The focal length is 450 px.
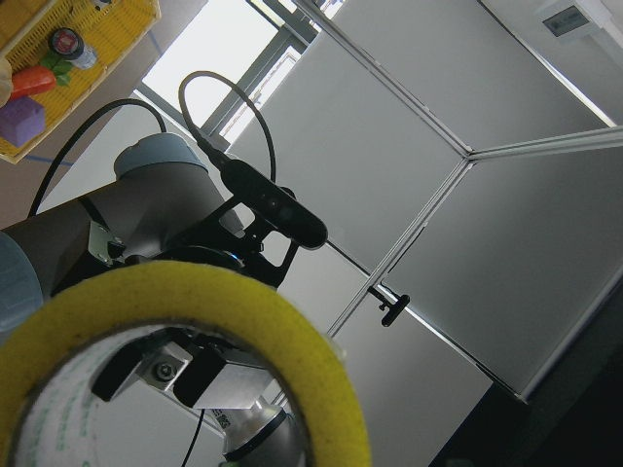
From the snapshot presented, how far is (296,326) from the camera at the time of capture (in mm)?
118

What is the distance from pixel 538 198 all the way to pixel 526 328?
33.08 inches

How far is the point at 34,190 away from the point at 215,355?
3.776ft

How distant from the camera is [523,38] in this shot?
9.048ft

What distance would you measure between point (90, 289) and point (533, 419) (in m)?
3.21

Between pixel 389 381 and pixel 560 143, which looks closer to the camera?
pixel 560 143

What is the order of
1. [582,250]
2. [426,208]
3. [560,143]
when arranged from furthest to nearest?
1. [582,250]
2. [426,208]
3. [560,143]

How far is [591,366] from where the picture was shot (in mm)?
2696

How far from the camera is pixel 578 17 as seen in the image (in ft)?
7.34

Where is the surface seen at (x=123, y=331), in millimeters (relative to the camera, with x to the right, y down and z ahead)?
(-47, 24, 113)

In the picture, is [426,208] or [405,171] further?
[405,171]

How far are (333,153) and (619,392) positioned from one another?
6.812 feet

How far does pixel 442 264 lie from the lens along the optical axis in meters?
2.84

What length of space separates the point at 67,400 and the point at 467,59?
3.05m

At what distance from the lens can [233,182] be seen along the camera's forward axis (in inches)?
12.06

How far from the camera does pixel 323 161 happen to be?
272.7 centimetres

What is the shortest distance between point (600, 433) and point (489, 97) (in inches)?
78.75

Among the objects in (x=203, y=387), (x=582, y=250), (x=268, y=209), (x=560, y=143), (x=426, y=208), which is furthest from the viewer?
(x=582, y=250)

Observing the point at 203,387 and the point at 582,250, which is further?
the point at 582,250

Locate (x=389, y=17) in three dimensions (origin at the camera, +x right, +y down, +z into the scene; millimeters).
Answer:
(468, -1302, 2700)

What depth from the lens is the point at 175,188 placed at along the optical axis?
1.341ft

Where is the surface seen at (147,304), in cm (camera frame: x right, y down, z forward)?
(-4.1, 1.7, 11.2)

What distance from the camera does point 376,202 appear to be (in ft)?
9.13
